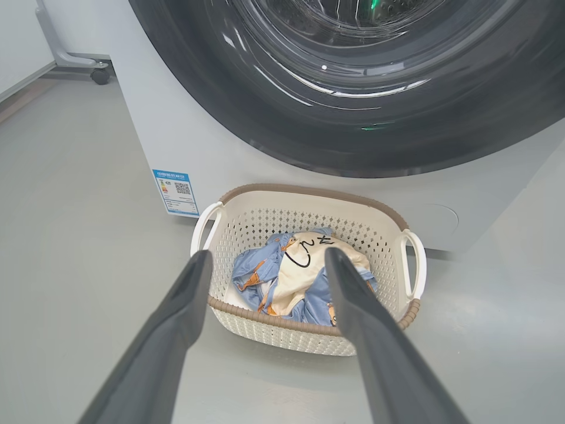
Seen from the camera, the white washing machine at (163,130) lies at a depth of 42.5 cm.
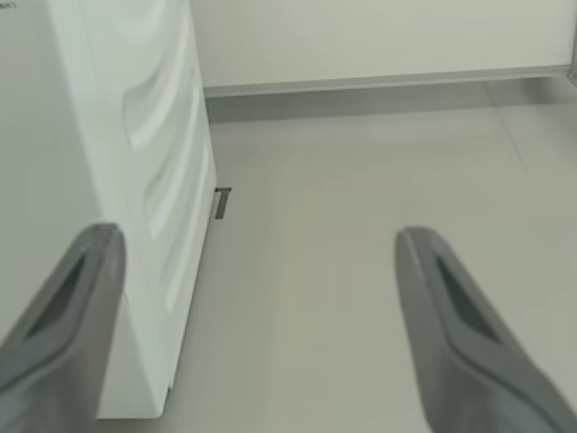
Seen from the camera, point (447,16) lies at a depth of 102.3 cm.
